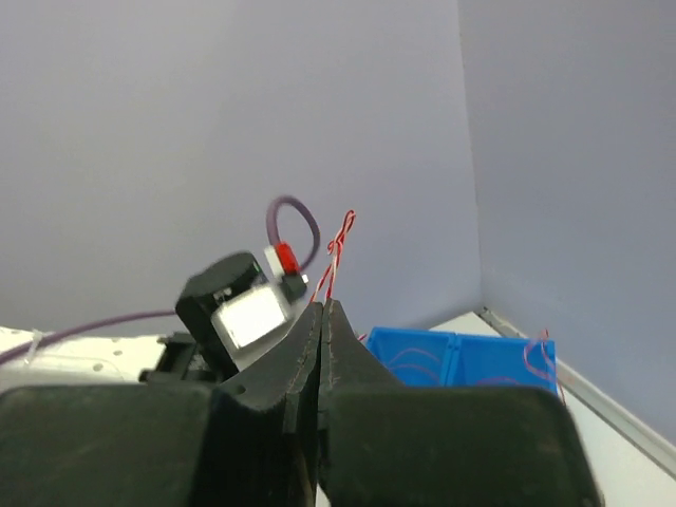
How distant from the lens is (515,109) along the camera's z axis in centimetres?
65.7

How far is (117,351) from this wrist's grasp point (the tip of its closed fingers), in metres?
0.292

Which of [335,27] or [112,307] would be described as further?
[112,307]

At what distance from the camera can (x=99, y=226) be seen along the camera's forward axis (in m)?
0.632

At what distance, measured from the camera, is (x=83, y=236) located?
62.9 centimetres

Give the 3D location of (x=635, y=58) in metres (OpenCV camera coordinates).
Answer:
(0.329, -0.221, 0.460)

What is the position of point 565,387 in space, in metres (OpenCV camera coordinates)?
(0.389, 0.225, 0.713)

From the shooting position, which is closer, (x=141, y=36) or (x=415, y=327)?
(x=141, y=36)

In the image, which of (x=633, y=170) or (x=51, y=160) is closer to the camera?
(x=633, y=170)

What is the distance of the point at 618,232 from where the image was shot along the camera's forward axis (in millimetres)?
556

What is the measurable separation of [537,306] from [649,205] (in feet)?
1.047

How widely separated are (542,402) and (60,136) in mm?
696

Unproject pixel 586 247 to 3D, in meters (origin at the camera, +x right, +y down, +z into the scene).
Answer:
(0.368, -0.013, 0.618)

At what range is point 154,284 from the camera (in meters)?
0.695

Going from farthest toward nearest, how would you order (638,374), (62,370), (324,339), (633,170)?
1. (638,374)
2. (633,170)
3. (62,370)
4. (324,339)

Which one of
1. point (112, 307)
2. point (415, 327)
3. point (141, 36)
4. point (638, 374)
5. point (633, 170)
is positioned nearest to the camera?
point (633, 170)

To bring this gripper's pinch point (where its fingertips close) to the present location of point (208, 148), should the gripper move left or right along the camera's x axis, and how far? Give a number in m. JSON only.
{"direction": "left", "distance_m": 0.198}

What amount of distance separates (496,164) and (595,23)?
0.282m

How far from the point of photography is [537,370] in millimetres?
653

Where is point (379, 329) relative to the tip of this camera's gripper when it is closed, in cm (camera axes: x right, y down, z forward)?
(7.7, 11.3, 61.6)

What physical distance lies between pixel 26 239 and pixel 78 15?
0.319 metres

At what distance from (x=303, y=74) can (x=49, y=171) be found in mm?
396

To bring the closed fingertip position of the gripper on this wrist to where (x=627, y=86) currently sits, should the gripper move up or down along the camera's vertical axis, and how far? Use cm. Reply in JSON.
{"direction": "up", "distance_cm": 21.7}

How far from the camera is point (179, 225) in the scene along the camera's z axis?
2.202ft

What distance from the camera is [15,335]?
0.360 metres

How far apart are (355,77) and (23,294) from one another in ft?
2.029

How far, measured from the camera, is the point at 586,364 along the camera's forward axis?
2.313 feet
